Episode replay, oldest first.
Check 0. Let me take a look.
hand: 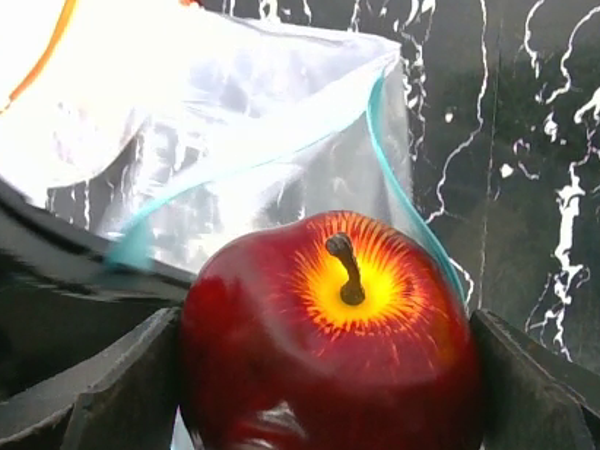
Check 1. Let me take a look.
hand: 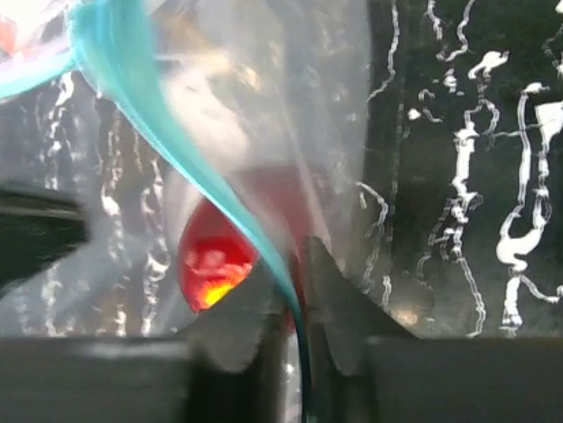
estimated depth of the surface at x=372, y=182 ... 0.348 meters
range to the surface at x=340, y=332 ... 0.083 meters
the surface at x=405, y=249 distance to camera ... 0.336 meters
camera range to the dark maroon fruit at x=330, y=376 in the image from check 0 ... 0.108 meters
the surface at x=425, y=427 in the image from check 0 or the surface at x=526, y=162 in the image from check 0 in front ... the surface at x=425, y=427 in the image from check 0
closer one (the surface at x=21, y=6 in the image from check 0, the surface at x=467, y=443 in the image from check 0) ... the surface at x=467, y=443 in the image from check 0
